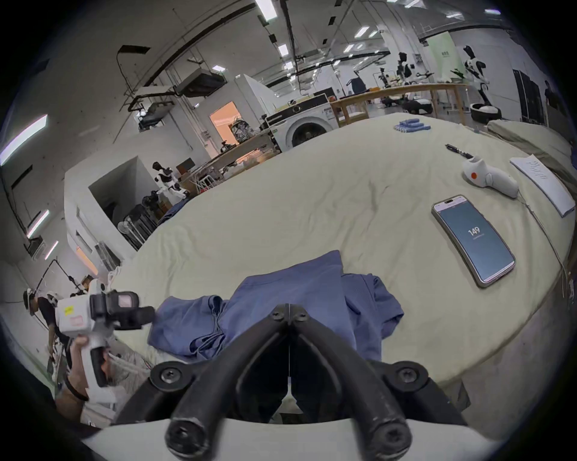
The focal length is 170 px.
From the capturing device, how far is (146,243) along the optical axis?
0.966 meters

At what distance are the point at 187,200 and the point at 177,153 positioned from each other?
5.425 m

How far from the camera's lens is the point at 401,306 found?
149 millimetres

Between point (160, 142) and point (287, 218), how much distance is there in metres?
6.651

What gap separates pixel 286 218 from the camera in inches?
15.36

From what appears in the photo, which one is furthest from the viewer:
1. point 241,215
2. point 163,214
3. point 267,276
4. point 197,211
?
point 163,214

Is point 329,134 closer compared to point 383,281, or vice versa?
point 383,281

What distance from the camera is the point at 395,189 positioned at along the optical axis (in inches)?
11.44

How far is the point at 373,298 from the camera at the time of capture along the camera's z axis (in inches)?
6.02

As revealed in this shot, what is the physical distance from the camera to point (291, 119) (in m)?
1.331

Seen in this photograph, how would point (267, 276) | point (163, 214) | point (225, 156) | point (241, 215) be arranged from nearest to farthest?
point (267, 276), point (241, 215), point (225, 156), point (163, 214)

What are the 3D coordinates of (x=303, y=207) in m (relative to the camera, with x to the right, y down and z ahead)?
(0.034, -0.054, 0.396)

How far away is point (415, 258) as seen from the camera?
179mm

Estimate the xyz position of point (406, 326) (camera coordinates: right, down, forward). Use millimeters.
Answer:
(122, 100, 131)

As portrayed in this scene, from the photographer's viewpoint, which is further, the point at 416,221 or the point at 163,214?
the point at 163,214

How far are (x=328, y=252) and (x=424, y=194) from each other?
0.700ft

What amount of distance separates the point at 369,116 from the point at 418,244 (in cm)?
277.1

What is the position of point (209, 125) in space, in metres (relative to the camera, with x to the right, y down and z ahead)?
(-3.091, -4.157, 5.452)

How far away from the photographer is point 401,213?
243mm

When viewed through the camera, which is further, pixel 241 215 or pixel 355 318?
pixel 241 215

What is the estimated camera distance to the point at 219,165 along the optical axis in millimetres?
1759

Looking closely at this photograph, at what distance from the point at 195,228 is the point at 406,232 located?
70.7cm

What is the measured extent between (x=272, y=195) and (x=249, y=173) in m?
0.567
